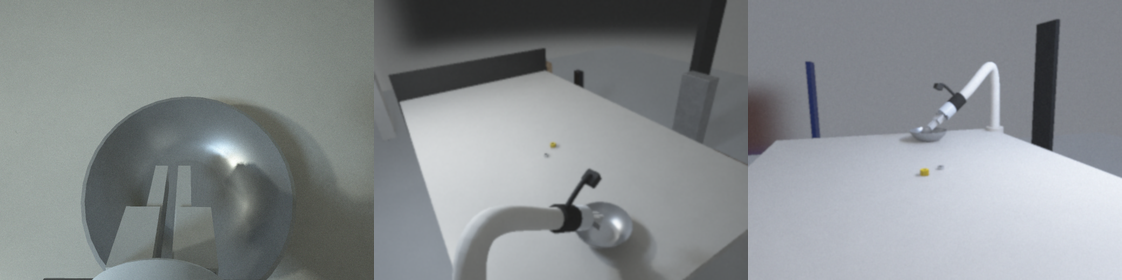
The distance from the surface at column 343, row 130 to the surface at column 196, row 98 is 17.6 cm.
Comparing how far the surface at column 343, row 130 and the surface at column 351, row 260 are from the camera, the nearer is the surface at column 351, row 260.
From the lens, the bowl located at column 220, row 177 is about 22.6 cm away.
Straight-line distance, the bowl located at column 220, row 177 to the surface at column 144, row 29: 24.7 cm.
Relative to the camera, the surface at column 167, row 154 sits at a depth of 23.6 cm.
